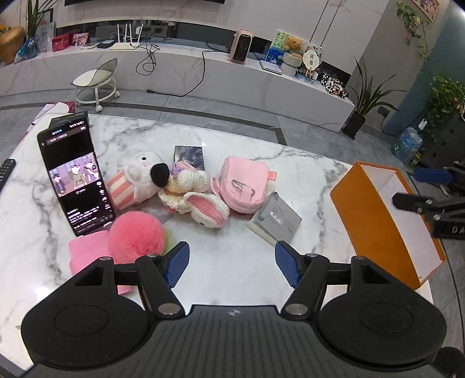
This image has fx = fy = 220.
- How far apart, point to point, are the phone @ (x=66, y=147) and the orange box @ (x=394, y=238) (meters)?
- 0.55 meters
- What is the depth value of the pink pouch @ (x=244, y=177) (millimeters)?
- 396 millimeters
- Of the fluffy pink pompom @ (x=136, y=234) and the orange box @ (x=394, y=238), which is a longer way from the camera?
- the orange box
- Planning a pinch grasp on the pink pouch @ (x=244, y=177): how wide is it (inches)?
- 3 inches
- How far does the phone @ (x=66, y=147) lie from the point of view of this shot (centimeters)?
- 21 centimeters
